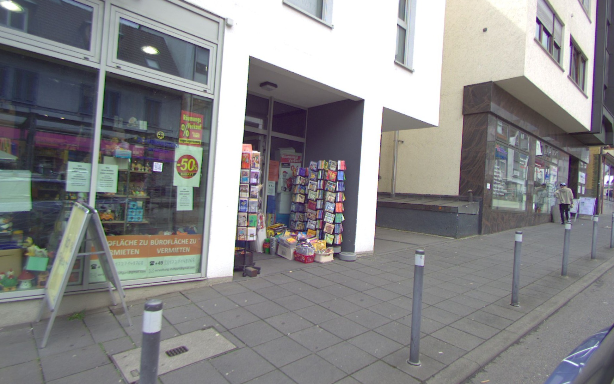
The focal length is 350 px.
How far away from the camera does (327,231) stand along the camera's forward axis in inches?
260

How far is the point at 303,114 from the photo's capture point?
806 centimetres

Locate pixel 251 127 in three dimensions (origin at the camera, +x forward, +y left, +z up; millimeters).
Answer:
(8543, 1378, 1513)

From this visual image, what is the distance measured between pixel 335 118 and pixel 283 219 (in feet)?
7.86

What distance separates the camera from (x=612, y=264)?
723cm

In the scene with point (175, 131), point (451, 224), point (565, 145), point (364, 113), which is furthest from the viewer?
point (565, 145)

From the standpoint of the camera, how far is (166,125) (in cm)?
414

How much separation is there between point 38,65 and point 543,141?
16774mm

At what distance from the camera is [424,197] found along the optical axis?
11868mm

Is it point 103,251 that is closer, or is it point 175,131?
point 175,131

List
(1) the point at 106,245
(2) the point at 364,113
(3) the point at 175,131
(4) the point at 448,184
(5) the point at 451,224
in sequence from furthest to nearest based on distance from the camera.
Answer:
(4) the point at 448,184, (5) the point at 451,224, (1) the point at 106,245, (2) the point at 364,113, (3) the point at 175,131

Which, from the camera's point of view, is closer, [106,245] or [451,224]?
[106,245]

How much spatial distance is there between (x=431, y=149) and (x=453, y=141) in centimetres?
74

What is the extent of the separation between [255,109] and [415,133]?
628 centimetres

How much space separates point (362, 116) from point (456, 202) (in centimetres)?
536

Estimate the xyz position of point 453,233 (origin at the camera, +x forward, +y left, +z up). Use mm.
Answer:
(9723, -3990, -1094)

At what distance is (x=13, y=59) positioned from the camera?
3137mm

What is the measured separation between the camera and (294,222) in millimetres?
7456

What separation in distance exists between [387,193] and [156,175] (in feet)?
33.1

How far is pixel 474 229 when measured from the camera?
405 inches

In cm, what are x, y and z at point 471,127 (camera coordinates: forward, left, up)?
(1087, -503, 188)

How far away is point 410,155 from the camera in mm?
12420

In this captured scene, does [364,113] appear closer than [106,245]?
Yes
